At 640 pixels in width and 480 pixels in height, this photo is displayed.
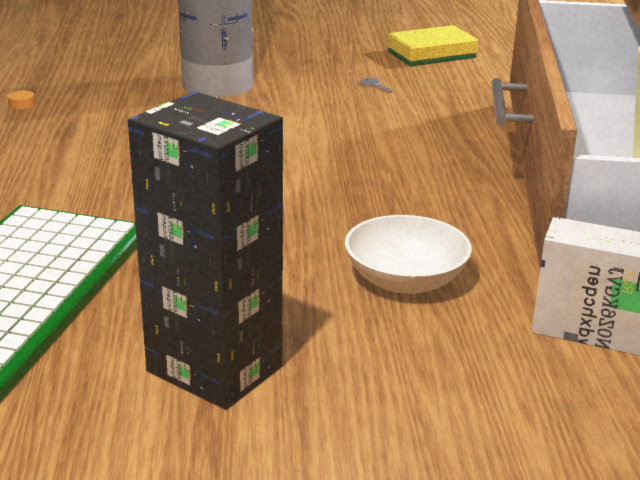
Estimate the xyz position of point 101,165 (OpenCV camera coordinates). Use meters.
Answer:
(-0.227, -0.078, 1.080)

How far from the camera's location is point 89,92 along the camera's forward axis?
126.4 centimetres

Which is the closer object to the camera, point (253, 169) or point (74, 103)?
point (253, 169)

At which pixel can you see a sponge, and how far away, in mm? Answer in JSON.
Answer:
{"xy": [432, 45], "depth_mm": 1370}

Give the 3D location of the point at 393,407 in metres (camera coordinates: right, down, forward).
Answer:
(0.052, 0.119, 0.734)

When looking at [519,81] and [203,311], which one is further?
[519,81]

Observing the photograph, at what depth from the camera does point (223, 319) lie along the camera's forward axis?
0.690 metres

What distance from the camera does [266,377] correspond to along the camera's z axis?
0.759 m

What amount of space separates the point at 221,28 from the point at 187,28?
1.69 inches

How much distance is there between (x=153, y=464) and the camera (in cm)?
67.7

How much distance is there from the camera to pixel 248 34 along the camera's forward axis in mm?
1249

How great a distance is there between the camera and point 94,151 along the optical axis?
3.645ft

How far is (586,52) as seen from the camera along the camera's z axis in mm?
1215

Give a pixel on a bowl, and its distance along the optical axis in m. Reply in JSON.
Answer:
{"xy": [407, 252], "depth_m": 0.916}

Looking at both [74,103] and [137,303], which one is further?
[74,103]

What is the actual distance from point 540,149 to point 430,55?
1.608 ft

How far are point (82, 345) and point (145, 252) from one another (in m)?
0.126

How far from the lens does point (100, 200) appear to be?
1010 mm

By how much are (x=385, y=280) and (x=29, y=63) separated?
0.720 meters
